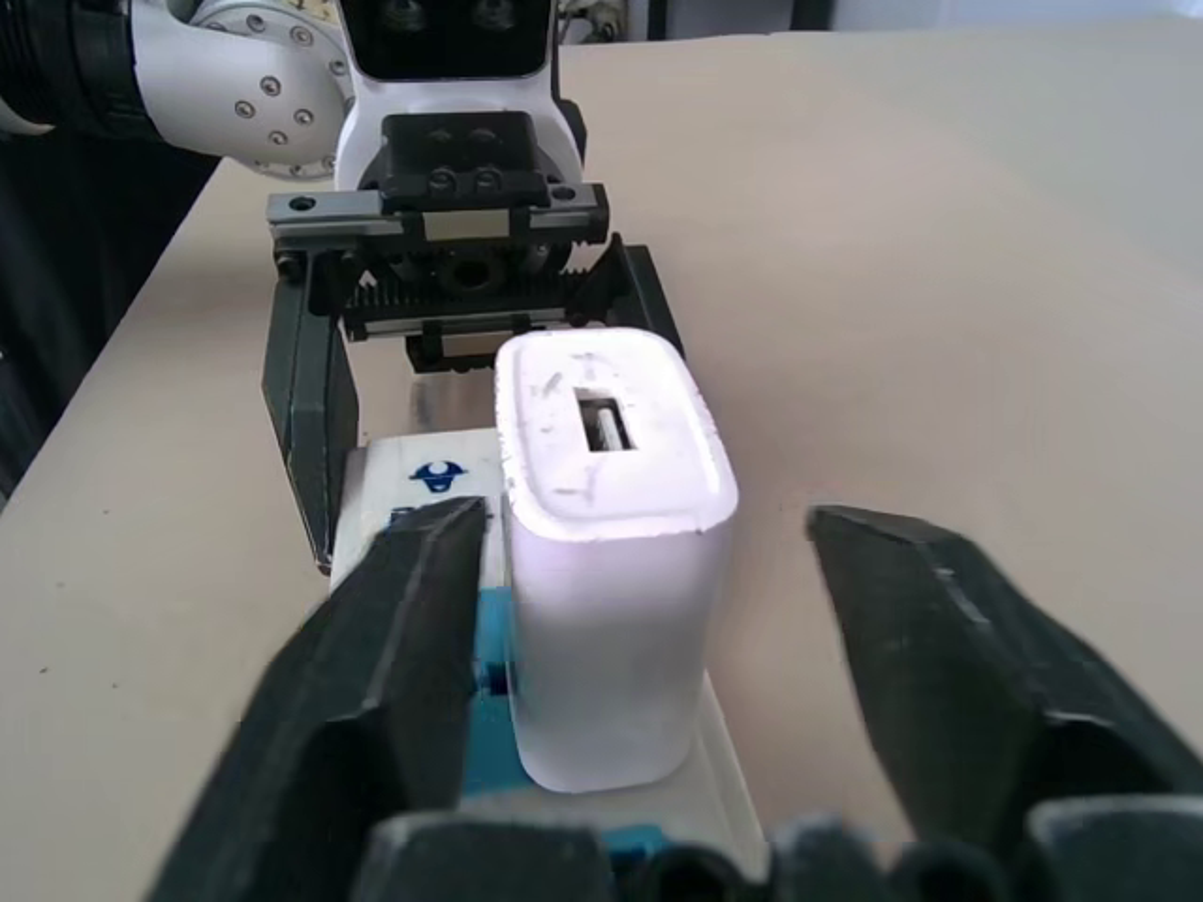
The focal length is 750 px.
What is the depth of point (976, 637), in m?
0.068
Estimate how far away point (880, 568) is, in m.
0.084
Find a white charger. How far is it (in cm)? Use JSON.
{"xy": [621, 480], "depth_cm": 9.1}
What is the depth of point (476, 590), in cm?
9.8
